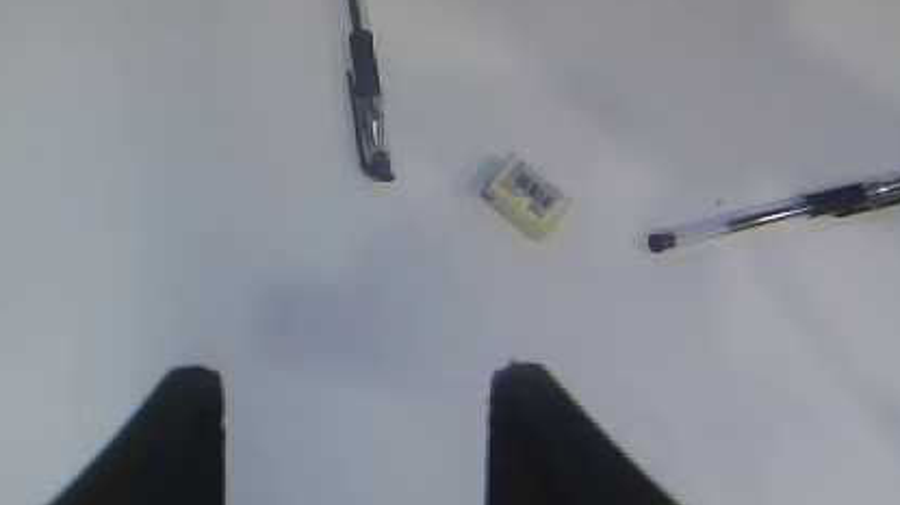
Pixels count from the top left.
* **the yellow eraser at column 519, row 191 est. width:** 2.3 centimetres
